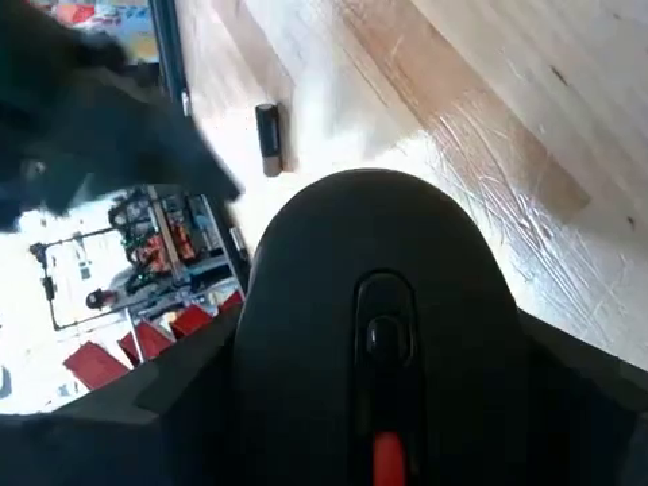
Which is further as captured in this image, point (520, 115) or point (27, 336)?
point (27, 336)

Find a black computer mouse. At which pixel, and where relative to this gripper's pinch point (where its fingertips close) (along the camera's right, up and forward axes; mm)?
(365,270), offset (-6, 15, -31)

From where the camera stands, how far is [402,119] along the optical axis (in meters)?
0.145

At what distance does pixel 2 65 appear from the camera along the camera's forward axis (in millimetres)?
185

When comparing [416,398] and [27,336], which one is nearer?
[416,398]

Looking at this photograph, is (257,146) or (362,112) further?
(257,146)

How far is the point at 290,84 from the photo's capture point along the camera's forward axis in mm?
228

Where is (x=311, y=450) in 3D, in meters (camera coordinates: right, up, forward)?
(-0.002, -0.033, 0.070)

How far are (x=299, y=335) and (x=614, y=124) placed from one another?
7.1 cm

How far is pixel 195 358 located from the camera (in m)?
0.074

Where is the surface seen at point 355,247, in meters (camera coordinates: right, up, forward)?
(0.006, -0.001, 0.079)

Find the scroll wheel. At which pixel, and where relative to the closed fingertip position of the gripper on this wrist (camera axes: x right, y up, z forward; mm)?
(382, 331), offset (-3, 5, -36)

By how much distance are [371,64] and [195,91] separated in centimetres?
40.1

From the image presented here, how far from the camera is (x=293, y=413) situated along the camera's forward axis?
0.072 metres

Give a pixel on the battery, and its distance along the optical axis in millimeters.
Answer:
(265, 138), 281 millimeters

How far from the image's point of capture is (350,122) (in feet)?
0.592

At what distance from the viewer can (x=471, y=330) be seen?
74mm

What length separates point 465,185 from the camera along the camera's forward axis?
0.416ft

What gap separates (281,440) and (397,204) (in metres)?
0.046
